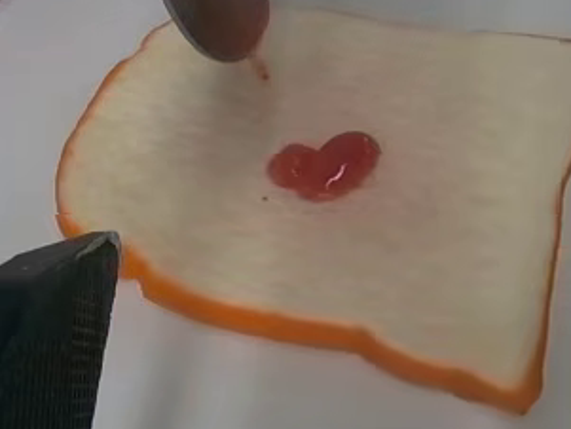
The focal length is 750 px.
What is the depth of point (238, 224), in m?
0.19
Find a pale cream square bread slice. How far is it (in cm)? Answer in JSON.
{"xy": [422, 274], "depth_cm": 17.4}
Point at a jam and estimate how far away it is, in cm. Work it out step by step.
Location: (325, 173)
Opposite edges: (271, 180), (377, 157)
Apparent size = √((377 − 271)² + (180 − 157)²) = 108 px
Physical size ≈ 2.8 cm
Depth = focal length × physical size ÷ apparent size = 750 × 2.8 ÷ 108 = 19.4 cm
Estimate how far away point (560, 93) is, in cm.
20.3
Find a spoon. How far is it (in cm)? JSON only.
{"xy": [211, 21], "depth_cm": 16.3}
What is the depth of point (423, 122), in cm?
20.2
